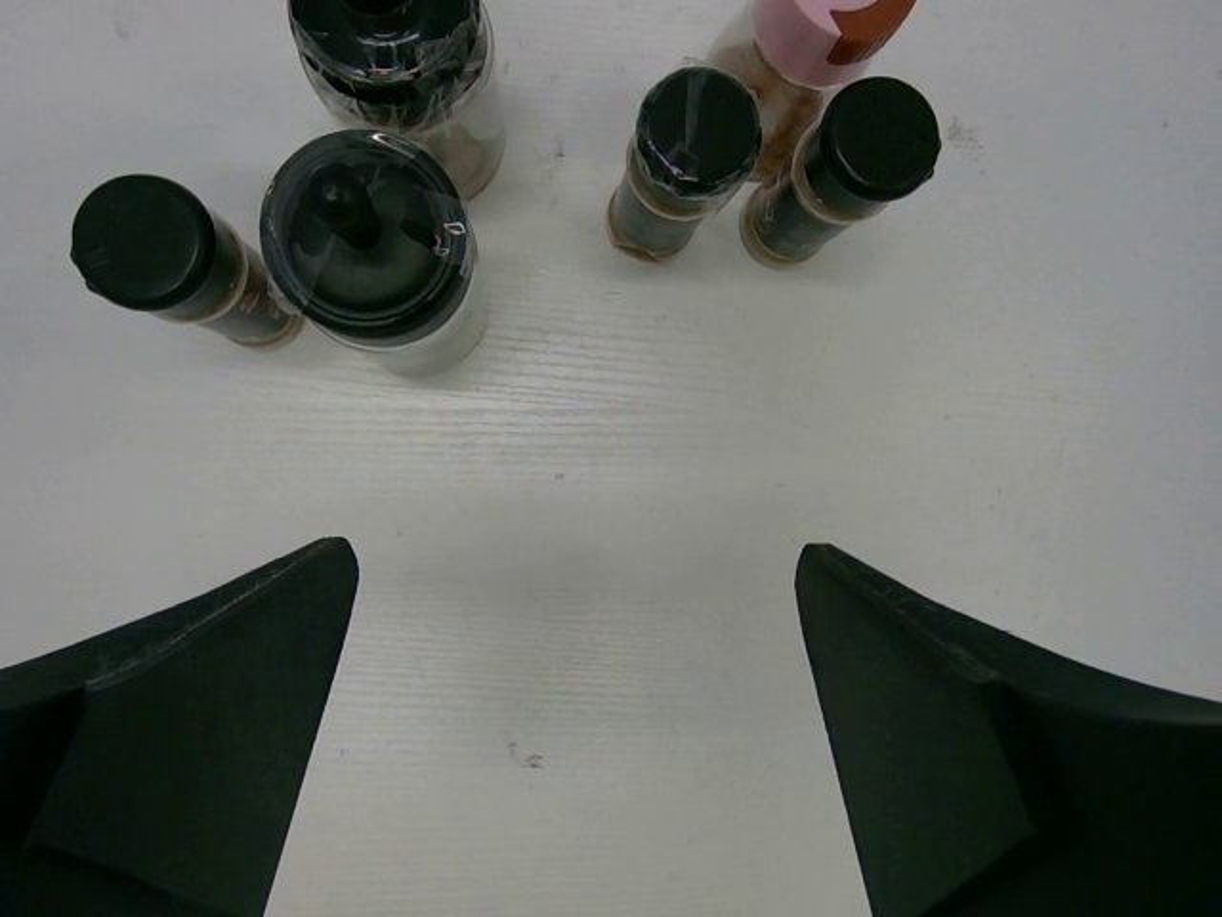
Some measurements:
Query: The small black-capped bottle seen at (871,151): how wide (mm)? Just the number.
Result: 36
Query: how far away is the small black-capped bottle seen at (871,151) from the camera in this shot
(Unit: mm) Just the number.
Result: 241
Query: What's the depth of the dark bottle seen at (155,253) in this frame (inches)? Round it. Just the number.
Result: 9
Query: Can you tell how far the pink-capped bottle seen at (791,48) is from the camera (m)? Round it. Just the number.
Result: 0.25
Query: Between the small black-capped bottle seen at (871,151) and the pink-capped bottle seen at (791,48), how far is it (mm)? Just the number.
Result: 48
